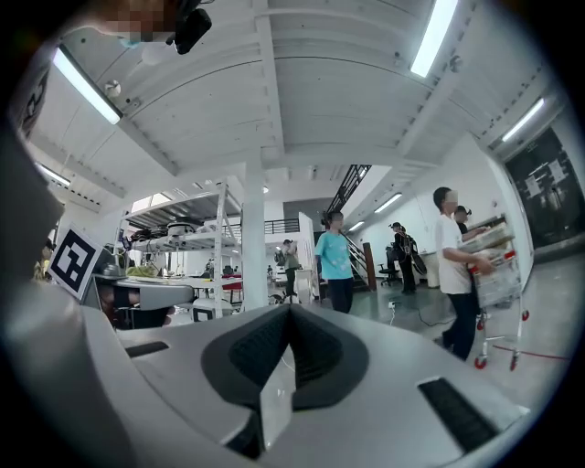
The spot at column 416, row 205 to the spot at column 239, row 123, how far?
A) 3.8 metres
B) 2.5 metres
A) 3.8 metres
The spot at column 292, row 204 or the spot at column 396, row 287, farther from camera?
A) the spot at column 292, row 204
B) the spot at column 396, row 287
A) the spot at column 292, row 204
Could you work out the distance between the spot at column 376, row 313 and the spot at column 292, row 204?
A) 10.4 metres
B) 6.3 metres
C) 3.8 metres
B) 6.3 metres
